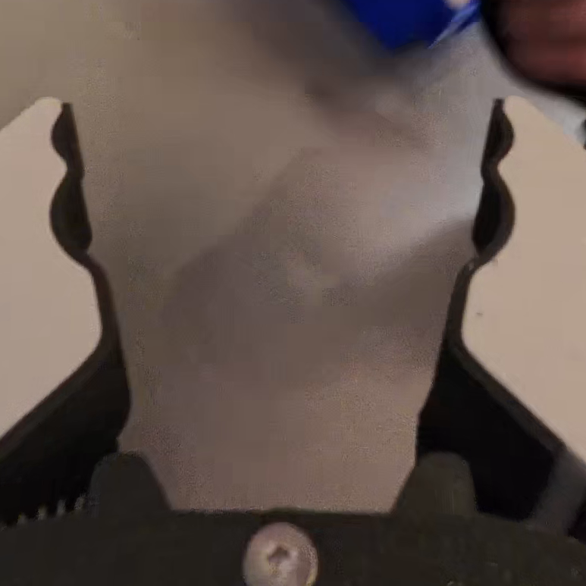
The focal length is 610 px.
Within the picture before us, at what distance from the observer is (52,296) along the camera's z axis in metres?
0.08

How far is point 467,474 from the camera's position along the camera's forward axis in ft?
0.21

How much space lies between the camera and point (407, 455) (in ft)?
0.88

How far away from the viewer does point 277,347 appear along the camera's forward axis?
255 mm

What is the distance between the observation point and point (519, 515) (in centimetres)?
7.7

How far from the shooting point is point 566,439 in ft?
0.22

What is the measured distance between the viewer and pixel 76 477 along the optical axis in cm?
7.8
